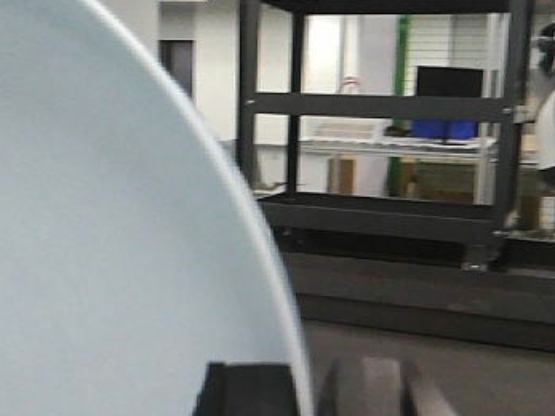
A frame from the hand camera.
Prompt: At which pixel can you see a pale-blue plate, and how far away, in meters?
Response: (0, 290), 0.153 m

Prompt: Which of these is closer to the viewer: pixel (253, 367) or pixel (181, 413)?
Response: pixel (253, 367)

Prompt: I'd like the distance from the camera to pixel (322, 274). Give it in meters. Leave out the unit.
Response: 1.187

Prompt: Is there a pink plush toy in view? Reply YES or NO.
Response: NO

